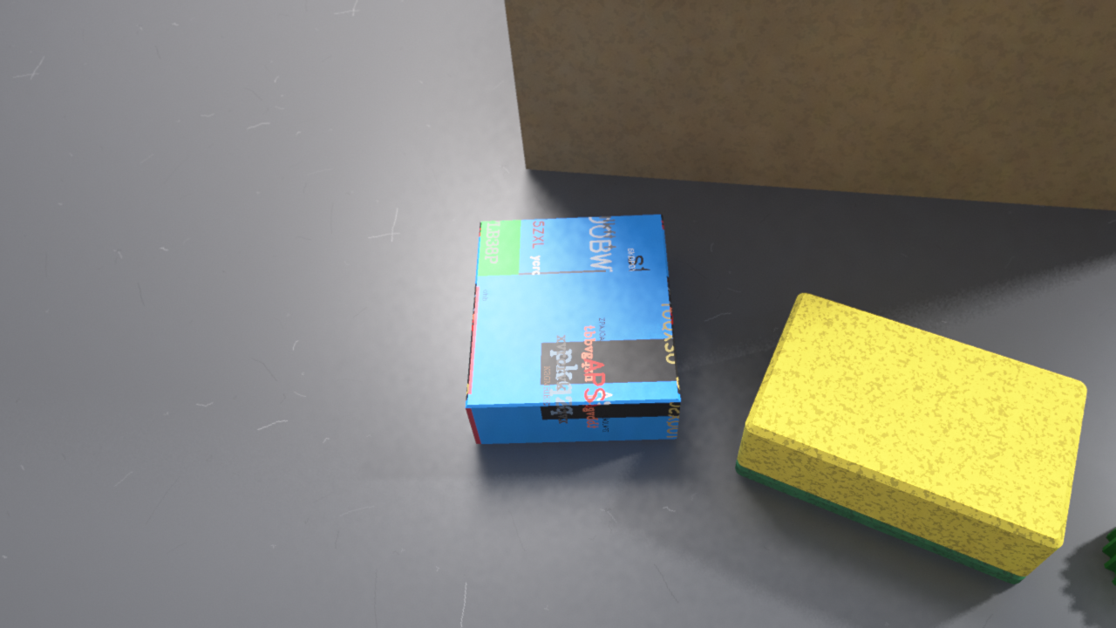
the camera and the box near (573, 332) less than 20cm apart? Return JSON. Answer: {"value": false}
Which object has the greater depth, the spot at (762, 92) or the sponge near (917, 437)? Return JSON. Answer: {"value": "spot at (762, 92)"}
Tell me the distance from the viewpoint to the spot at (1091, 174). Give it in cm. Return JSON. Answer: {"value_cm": 34}
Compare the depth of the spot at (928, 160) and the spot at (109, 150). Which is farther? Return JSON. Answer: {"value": "spot at (109, 150)"}
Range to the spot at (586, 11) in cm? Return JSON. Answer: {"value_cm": 31}
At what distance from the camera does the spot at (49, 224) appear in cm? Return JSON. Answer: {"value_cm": 38}
